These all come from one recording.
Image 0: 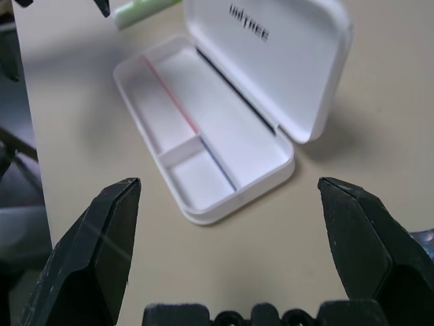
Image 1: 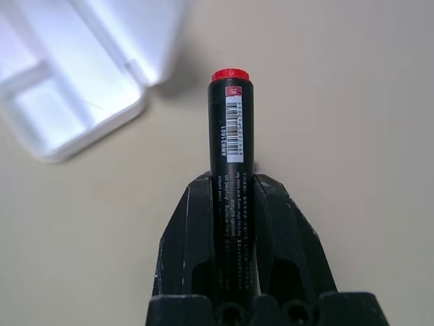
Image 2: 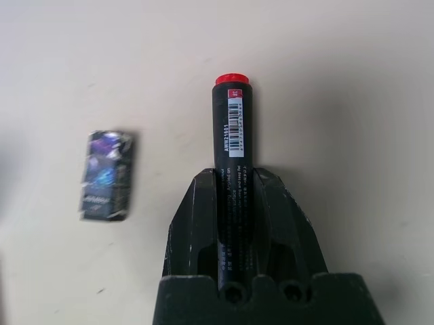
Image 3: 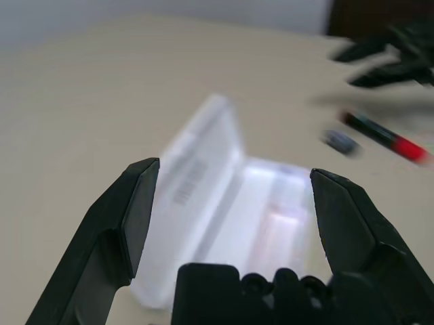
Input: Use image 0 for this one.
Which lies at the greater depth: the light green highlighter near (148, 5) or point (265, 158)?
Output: The light green highlighter near (148, 5).
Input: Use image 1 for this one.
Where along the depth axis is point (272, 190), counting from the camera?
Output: Approximately 10.5 centimetres.
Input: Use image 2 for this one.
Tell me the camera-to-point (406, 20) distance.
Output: Approximately 11.5 centimetres.
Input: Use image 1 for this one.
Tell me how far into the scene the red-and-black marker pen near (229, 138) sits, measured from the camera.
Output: Approximately 11.8 centimetres.
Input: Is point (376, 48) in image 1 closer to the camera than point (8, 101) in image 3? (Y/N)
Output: Y.
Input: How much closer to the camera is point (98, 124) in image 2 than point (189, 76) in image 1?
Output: 9.7 centimetres.
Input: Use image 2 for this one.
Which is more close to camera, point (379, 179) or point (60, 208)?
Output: Point (379, 179).
